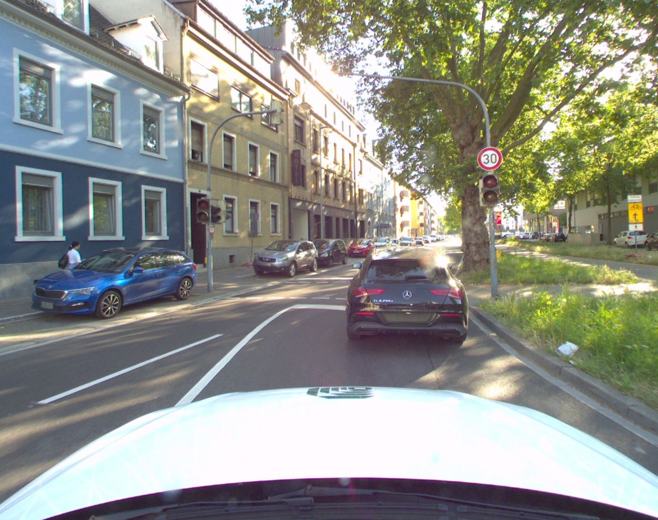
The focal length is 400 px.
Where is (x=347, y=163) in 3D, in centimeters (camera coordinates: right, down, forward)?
(194, -991, 4061)

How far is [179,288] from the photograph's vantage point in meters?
11.3

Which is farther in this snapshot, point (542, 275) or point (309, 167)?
point (309, 167)

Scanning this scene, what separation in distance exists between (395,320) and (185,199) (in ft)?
48.2

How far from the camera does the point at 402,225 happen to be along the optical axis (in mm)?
72756

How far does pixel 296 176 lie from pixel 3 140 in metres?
18.2

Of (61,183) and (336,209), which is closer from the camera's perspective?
(61,183)

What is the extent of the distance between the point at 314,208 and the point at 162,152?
53.9 feet

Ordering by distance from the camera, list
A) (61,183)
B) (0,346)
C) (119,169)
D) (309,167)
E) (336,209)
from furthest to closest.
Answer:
1. (336,209)
2. (309,167)
3. (119,169)
4. (61,183)
5. (0,346)

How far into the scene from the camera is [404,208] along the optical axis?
7253 cm

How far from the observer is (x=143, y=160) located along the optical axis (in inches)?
608

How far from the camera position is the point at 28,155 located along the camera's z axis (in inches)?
452

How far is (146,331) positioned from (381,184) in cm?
5161

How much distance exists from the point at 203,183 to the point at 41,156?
758 centimetres

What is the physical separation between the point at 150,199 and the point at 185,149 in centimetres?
299

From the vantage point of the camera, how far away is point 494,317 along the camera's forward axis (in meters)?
7.33

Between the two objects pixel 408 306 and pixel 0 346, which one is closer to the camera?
pixel 408 306

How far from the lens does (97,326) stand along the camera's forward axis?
27.2ft

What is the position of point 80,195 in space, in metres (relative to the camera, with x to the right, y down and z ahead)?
(-8.17, -2.10, 13.06)

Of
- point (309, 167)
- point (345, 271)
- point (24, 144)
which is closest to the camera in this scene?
point (24, 144)

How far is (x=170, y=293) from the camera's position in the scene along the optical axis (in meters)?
11.1

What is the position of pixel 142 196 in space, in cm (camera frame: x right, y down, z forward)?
(-728, -245, 1548)

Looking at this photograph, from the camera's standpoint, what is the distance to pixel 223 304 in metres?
10.6
